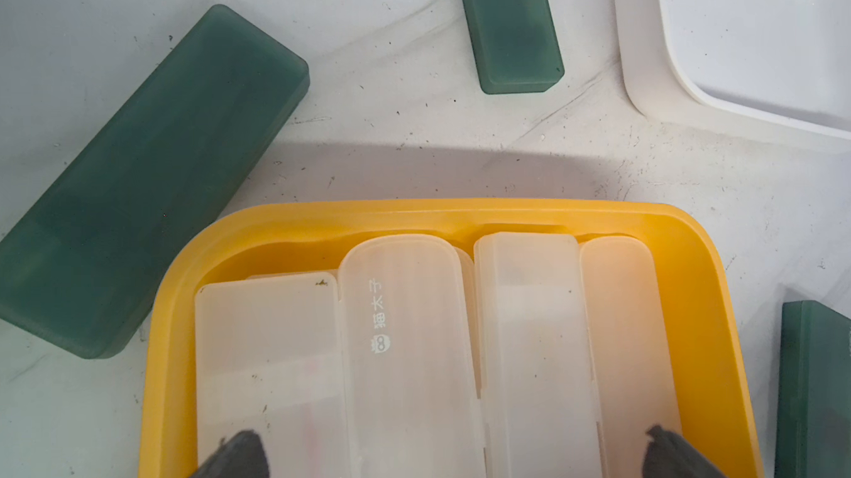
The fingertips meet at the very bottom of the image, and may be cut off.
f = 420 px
To line the gripper up with the round logo seen at x=381, y=344, it needs to move 2 in to the left.
Only counting the approach direction, the round logo seen at x=381, y=344 is forward of the fingertip plane by 5 in.
